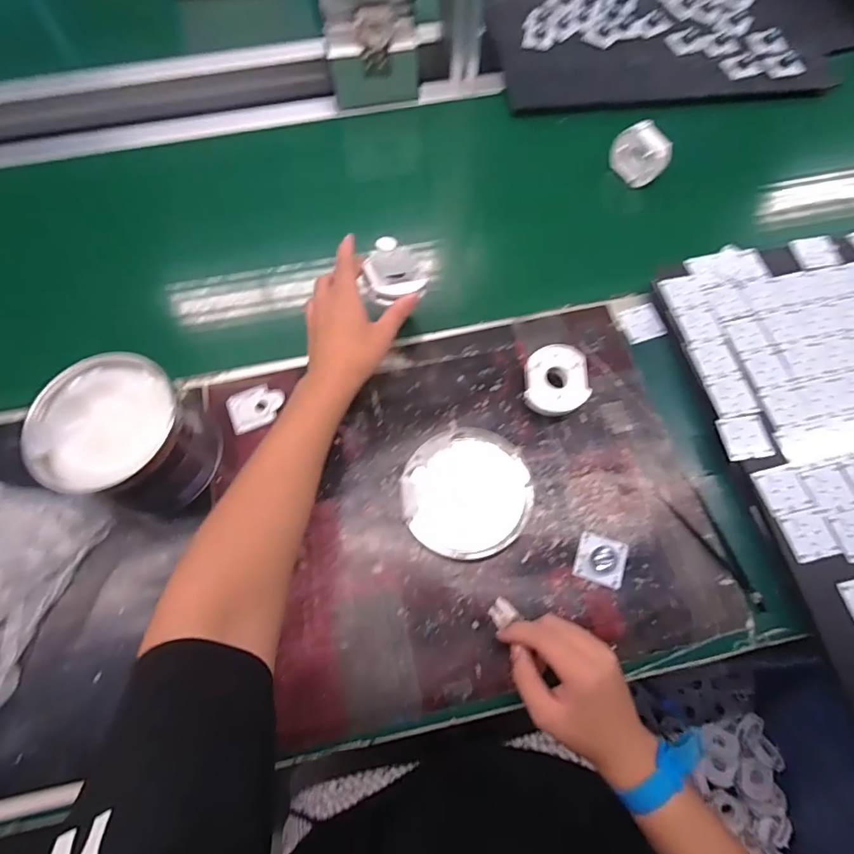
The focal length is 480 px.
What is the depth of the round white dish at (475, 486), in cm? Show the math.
Edges: (400, 494), (534, 494)
True span ≈ 13.6 cm
Span in the image = 534 − 400 = 134 px
Depth = focal length × true span / span in the image = 480 × 13.6 / 134 = 48.7 cm
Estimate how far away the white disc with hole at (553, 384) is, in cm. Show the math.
Edges: (557, 343), (557, 416)
True span ≈ 7.9 cm
Span in the image = 416 − 343 = 73 px
Depth = focal length × true span / span in the image = 480 × 7.9 / 73 = 51.9 cm
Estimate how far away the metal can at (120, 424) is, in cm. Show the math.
Edges: (20, 438), (221, 438)
True span ≈ 19.5 cm
Span in the image = 221 − 20 = 201 px
Depth = focal length × true span / span in the image = 480 × 19.5 / 201 = 46.6 cm
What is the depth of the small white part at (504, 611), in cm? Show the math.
Edges: (495, 599), (511, 623)
True span ≈ 2.7 cm
Span in the image = √((511 − 495)² + (623 − 599)²) = 29 px
Depth = focal length × true span / span in the image = 480 × 2.7 / 29 = 44.7 cm
